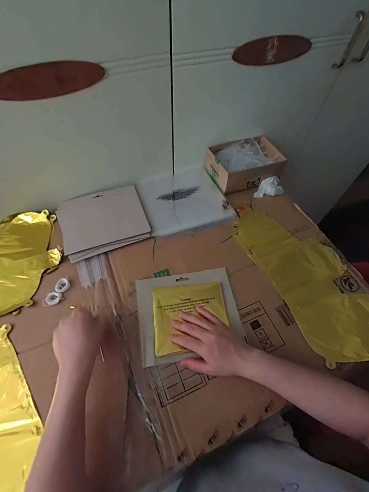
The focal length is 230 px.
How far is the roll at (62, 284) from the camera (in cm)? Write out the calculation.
Opposite edges: (55, 285), (70, 285)
True span ≈ 3.1 cm
Apparent span = 70 - 55 = 15 px
Distance = focal length * true span / apparent span = 230 * 3.1 / 15 = 47.5 cm
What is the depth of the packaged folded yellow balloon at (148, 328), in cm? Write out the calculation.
Opposite edges: (139, 326), (238, 311)
True span ≈ 19.6 cm
Apparent span = sqrt((238 - 139)^2 + (326 - 311)^2) = 100 px
Distance = focal length * true span / apparent span = 230 * 19.6 / 100 = 45.1 cm
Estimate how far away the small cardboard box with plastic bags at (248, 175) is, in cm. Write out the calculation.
Opposite edges: (207, 173), (282, 154)
True span ≈ 22.0 cm
Apparent span = sqrt((282 - 207)^2 + (173 - 154)^2) = 77 px
Distance = focal length * true span / apparent span = 230 * 22.0 / 77 = 65.7 cm
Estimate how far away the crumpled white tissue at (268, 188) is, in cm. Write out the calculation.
Opposite edges: (253, 196), (283, 189)
True span ≈ 8.6 cm
Apparent span = sqrt((283 - 253)^2 + (196 - 189)^2) = 31 px
Distance = focal length * true span / apparent span = 230 * 8.6 / 31 = 63.8 cm
